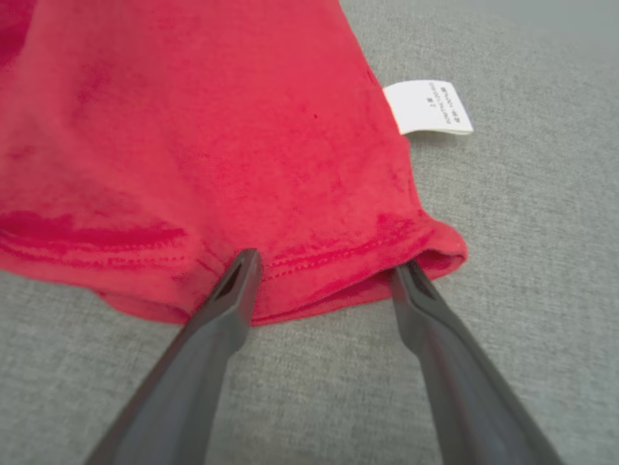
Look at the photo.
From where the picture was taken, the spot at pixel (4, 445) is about 8 cm away.
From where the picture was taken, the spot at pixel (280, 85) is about 13 cm away.
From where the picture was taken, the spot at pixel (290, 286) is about 10 cm away.
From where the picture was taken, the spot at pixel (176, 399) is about 6 cm away.
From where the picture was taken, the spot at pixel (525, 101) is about 15 cm away.
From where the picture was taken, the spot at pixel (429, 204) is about 12 cm away.
